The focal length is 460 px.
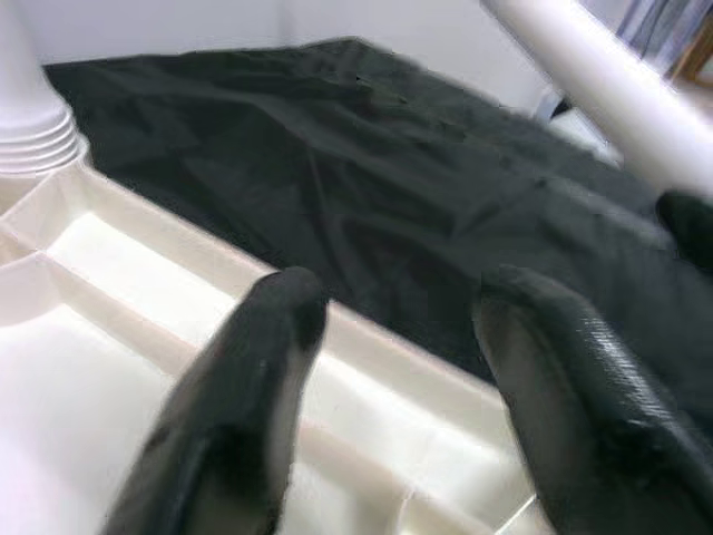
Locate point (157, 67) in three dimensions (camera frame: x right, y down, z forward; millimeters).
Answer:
(-181, -179, 406)

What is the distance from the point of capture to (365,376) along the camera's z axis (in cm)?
21.7

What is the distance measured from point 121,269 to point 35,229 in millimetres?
46

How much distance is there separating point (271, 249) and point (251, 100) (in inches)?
7.19

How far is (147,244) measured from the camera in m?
0.251

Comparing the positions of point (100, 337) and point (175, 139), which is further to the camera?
point (175, 139)

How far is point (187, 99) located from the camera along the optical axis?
1.247 feet

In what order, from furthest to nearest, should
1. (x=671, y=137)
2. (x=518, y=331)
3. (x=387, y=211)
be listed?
(x=387, y=211) > (x=671, y=137) > (x=518, y=331)

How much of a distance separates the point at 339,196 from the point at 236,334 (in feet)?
0.903

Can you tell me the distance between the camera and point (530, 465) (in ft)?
0.235

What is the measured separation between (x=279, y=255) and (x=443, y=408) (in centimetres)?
14.0

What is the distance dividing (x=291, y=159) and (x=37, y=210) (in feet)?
0.577

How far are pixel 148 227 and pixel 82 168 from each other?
48mm

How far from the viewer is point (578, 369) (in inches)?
2.46

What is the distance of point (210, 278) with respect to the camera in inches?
9.47

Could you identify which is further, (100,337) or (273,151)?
(273,151)

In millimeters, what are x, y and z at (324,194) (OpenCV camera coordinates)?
(-25, -53, 334)

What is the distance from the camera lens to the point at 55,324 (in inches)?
8.85

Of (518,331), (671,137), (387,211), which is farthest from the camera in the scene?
(387,211)

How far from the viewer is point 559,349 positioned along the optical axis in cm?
6.6

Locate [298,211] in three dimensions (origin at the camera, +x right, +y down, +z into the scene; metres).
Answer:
(-0.043, -0.038, 0.318)

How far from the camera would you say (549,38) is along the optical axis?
24.6 cm

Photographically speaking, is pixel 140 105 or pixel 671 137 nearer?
pixel 671 137
